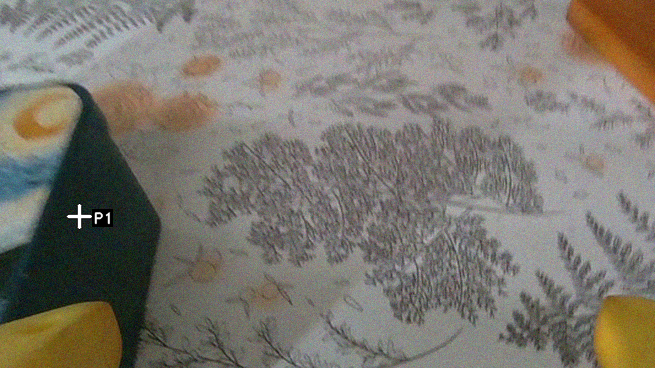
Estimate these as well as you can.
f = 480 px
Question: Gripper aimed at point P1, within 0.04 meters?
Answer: No.

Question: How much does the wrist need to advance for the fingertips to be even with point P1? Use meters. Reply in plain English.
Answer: About 0.051 meters.

